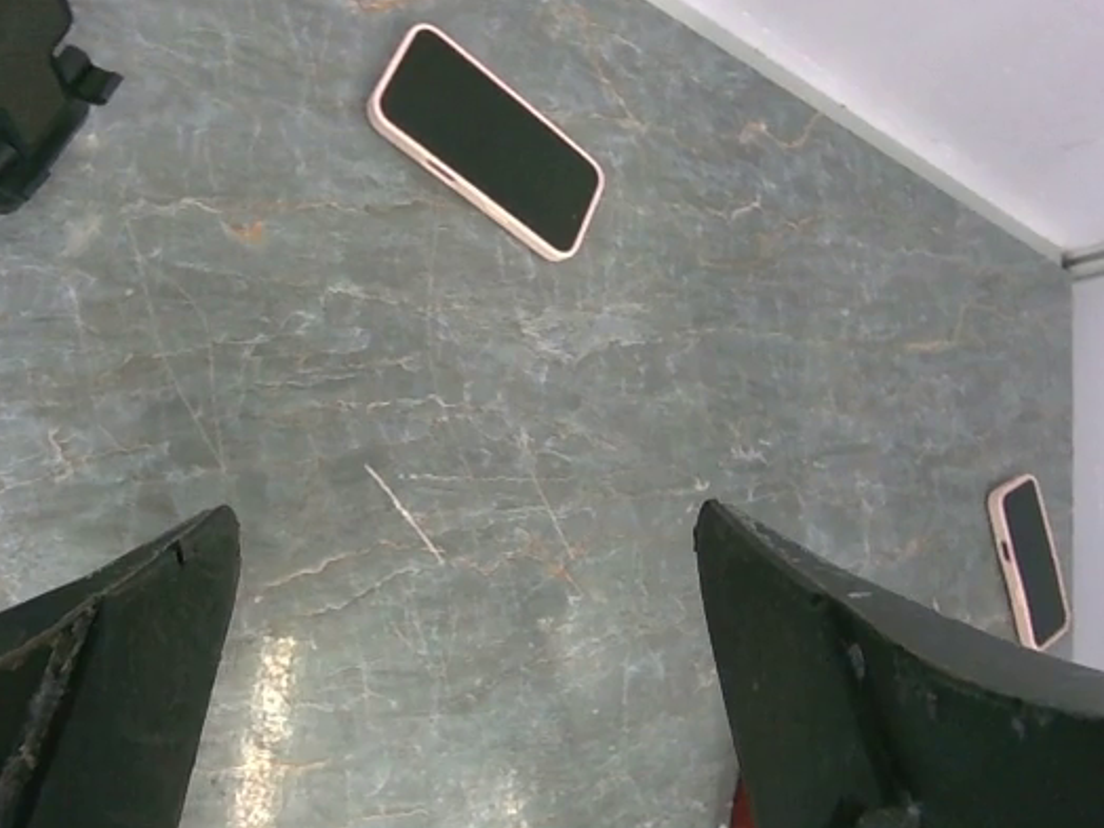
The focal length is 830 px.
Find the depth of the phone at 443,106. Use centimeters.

47.0

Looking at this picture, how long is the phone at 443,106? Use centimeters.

15.2

